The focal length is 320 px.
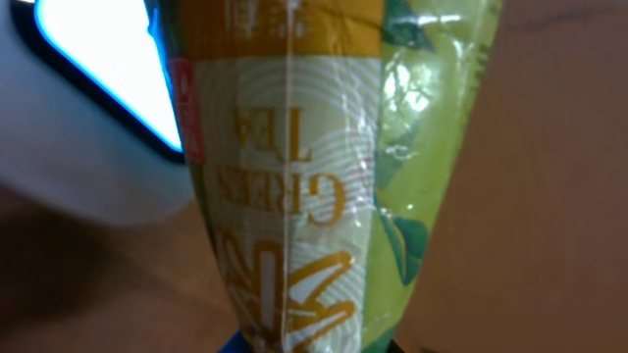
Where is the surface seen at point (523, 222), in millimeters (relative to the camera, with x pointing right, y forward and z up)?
(186, 276, -41)

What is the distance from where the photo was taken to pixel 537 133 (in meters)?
0.210

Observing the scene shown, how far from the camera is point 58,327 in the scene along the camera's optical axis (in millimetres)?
134

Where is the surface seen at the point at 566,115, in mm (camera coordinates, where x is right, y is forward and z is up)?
(157, 193, 37)

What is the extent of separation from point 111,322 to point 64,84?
11.1 cm

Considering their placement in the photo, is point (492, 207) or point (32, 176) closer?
point (32, 176)

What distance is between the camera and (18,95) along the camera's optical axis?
12.2 cm

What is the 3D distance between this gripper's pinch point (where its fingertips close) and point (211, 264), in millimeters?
126

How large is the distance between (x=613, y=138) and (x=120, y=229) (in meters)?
0.287

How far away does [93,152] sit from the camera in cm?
14.5

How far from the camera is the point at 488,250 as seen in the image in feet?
1.047

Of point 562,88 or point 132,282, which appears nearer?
point 132,282

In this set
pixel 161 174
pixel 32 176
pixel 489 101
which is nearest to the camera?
pixel 32 176

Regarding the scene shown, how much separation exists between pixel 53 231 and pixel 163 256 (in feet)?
0.176

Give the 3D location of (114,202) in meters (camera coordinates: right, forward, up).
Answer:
(-0.095, 0.152, -0.013)

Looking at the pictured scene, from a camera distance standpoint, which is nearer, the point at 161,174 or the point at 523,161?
the point at 161,174

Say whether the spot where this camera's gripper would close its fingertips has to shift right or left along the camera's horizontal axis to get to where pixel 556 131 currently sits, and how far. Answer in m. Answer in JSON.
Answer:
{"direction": "right", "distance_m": 0.159}

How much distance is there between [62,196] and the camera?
5.31 inches

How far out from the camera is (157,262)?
171 mm

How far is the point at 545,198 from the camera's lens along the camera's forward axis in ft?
0.815

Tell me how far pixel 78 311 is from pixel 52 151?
0.071m

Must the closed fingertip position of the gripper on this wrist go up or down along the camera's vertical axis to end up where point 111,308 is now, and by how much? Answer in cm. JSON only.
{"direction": "down", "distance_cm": 2.9}

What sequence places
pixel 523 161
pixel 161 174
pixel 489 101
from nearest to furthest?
1. pixel 161 174
2. pixel 489 101
3. pixel 523 161

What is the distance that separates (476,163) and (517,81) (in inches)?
2.90

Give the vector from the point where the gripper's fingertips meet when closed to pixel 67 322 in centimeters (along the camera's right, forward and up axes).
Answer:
(-10.6, 4.2, -2.9)

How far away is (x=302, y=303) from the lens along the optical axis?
2.30 inches

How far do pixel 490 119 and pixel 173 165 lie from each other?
20.4 cm
